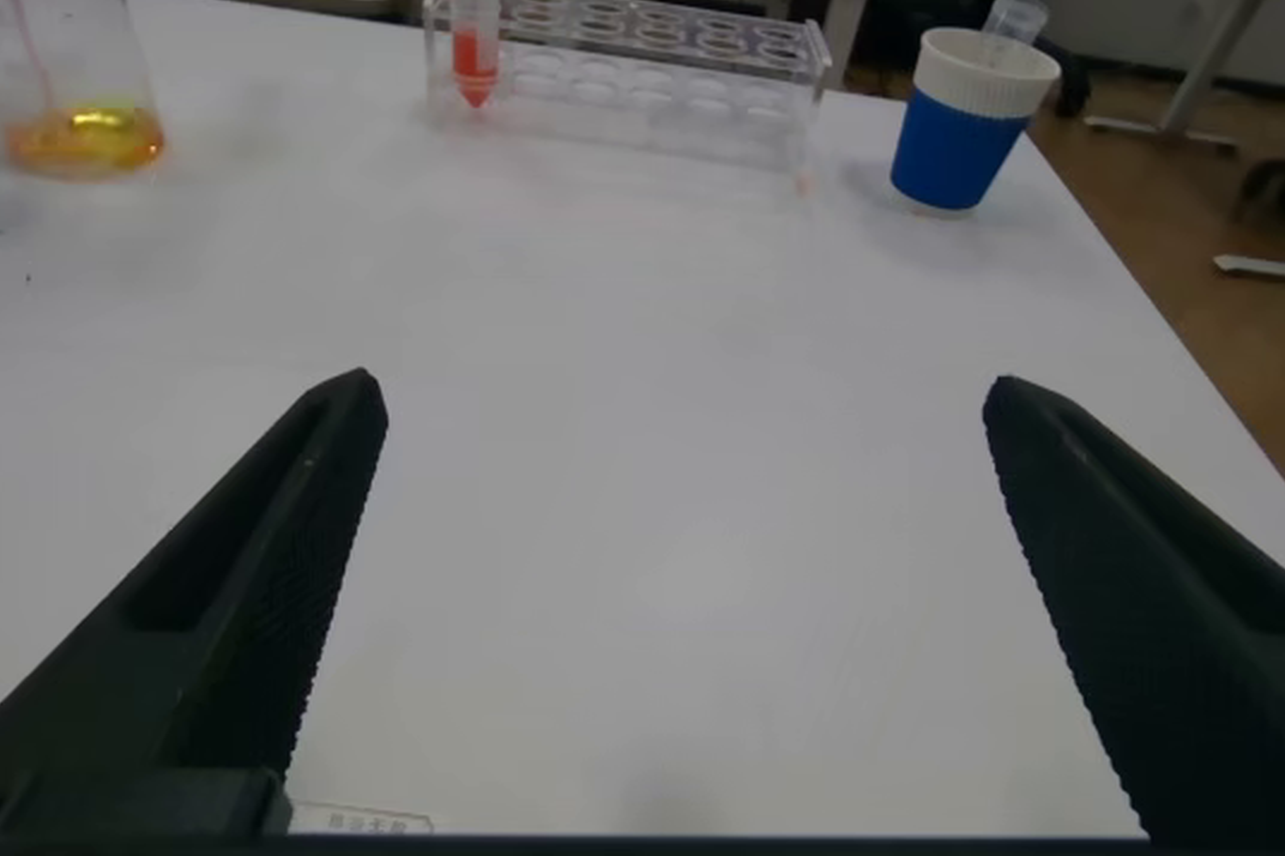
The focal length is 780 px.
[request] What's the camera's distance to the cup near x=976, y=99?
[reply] The depth is 16.8 inches.
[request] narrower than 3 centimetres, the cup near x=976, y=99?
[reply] Nope
